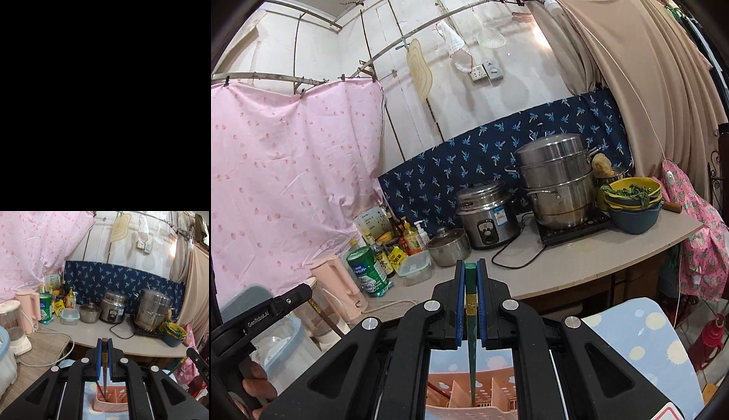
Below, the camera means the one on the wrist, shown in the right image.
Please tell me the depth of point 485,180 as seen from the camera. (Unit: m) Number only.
1.035
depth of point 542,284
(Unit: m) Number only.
0.524
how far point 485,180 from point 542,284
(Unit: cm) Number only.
65.3
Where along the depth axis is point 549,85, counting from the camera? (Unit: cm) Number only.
90.0
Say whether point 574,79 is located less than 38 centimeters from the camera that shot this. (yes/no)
no
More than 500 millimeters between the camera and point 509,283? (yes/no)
yes
